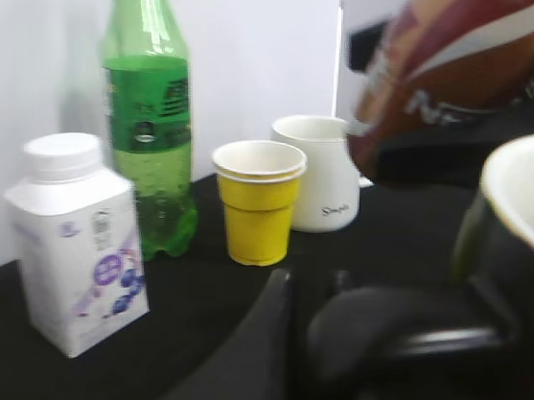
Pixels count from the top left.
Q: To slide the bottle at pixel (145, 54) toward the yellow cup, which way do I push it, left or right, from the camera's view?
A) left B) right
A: B)
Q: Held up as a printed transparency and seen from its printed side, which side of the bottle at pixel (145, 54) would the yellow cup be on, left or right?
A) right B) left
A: A)
